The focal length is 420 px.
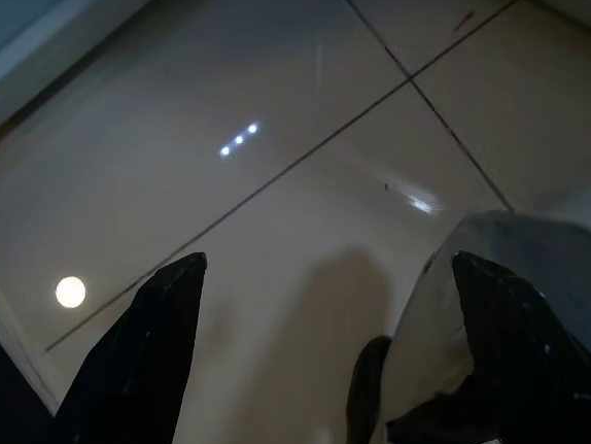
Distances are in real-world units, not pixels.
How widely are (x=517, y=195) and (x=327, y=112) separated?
0.822 feet

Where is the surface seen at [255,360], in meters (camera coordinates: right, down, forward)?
(-0.047, 0.164, 0.497)

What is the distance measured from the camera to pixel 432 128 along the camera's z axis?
0.514 metres

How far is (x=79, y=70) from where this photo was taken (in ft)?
1.760

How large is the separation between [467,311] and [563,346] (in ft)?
0.107

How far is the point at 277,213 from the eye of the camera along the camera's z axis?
51.7 centimetres

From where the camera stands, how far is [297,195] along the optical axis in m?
0.518

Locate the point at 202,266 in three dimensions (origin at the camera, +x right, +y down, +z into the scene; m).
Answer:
(-0.025, 0.012, 0.113)

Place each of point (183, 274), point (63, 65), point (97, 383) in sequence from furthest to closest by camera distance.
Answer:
point (63, 65)
point (183, 274)
point (97, 383)

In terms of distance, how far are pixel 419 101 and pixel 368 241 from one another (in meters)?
0.186

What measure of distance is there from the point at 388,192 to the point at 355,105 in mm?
116

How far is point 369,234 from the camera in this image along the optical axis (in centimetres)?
50.7

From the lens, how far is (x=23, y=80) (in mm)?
481

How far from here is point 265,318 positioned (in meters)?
0.502

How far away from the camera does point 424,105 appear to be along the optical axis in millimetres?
518

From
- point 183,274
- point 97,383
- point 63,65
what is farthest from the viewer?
point 63,65

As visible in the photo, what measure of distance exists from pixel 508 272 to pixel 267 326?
0.431 m

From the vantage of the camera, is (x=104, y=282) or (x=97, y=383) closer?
(x=97, y=383)

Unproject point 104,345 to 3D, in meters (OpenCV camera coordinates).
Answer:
(-0.035, 0.022, 0.076)

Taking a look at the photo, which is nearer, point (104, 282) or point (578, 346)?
point (578, 346)

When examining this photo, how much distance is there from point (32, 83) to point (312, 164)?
1.108 ft

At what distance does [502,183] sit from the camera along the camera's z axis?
50.0 cm

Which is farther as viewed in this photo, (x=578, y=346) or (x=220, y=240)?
(x=220, y=240)
